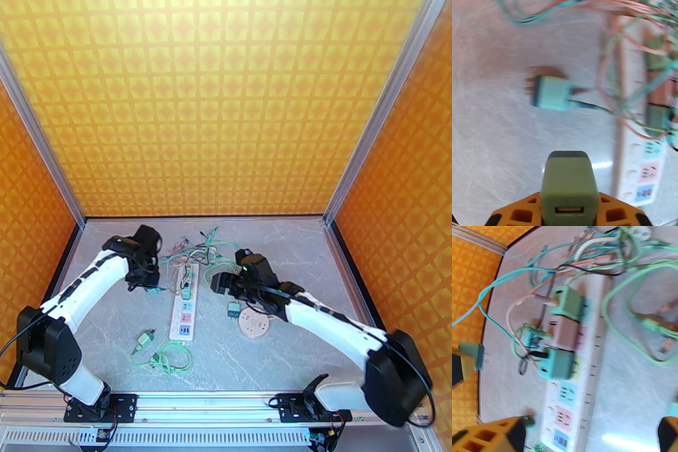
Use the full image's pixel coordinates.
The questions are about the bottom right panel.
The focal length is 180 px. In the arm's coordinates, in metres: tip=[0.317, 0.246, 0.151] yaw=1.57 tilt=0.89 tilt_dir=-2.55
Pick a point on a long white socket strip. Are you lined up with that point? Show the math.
Long white socket strip: pixel (594, 366)
Where the gripper would land, going straight down: (657, 393)
Gap right in the image ≈ -0.086 m
Gap up in the image ≈ 0.040 m
Image right, in the arm's axes = (cos(yaw), sin(yaw)) = (cos(1.57), sin(1.57)) = (0.001, 1.000)
Image up, in the arm's axes = (-sin(yaw), cos(yaw)) = (-1.000, 0.001)
Move = gap right * image right + gap up * image up = -0.086 * (0.001, 1.000) + 0.040 * (-1.000, 0.001) = (-0.040, -0.086) m
Goal = tip + move = (0.317, 0.246) + (-0.040, -0.086) = (0.277, 0.160) m
Distance to move = sqrt((-0.040)^2 + (-0.086)^2) = 0.095 m
Lined up (within 0.02 m)? 0.095 >= 0.02, so no
